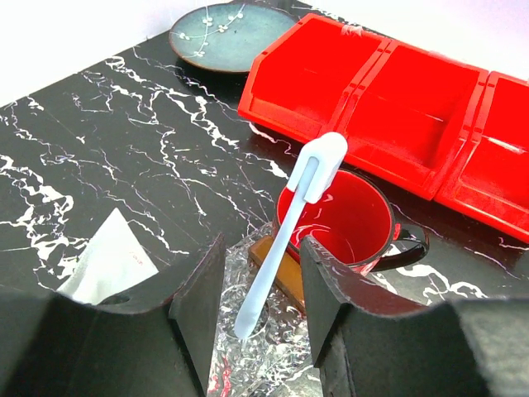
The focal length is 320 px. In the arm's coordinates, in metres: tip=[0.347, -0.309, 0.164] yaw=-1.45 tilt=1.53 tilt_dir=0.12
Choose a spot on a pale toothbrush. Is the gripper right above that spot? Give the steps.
Pale toothbrush: pixel (281, 240)
Going straight down, the gripper lands at: (258, 306)
Offset right in the image: about 0.011 m
Offset up in the image: about 0.012 m
Image right, in the arm's axes = (cos(yaw), sin(yaw)) = (cos(-1.45), sin(-1.45)) = (0.121, -0.993)
Image up, in the arm's axes = (-sin(yaw), cos(yaw)) = (0.993, 0.121)
Move = offset right * image right + offset up * image up = 0.011 * (0.121, -0.993) + 0.012 * (0.993, 0.121) = (0.013, -0.009) m
Target = tip + move = (0.347, -0.309) + (0.013, -0.009) = (0.360, -0.318) m
Distance to move = sqrt(0.013^2 + (-0.009)^2) = 0.016 m
Lined up (within 0.02 m)? 0.016 < 0.02, so yes
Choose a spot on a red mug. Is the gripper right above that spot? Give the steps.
Red mug: pixel (351, 219)
Going straight down, the gripper lands at: (258, 306)
Offset right in the image: about 0.081 m
Offset up in the image: about 0.087 m
Image right, in the arm's axes = (cos(yaw), sin(yaw)) = (cos(-1.45), sin(-1.45)) = (0.121, -0.993)
Image up, in the arm's axes = (-sin(yaw), cos(yaw)) = (0.993, 0.121)
Move = offset right * image right + offset up * image up = 0.081 * (0.121, -0.993) + 0.087 * (0.993, 0.121) = (0.096, -0.070) m
Target = tip + move = (0.347, -0.309) + (0.096, -0.070) = (0.443, -0.379) m
Distance to move = sqrt(0.096^2 + (-0.070)^2) = 0.119 m
Lined up (within 0.02 m)? 0.119 >= 0.02, so no
